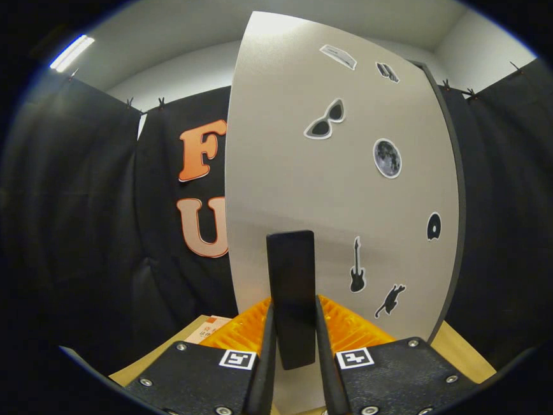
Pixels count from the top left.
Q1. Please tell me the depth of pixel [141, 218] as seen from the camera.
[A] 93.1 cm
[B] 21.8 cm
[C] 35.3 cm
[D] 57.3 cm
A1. A

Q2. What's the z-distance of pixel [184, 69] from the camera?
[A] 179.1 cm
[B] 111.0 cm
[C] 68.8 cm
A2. B

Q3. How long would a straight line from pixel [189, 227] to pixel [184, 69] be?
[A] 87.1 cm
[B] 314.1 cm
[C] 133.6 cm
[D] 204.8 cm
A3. C

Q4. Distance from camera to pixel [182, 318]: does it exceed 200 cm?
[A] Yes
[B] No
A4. B

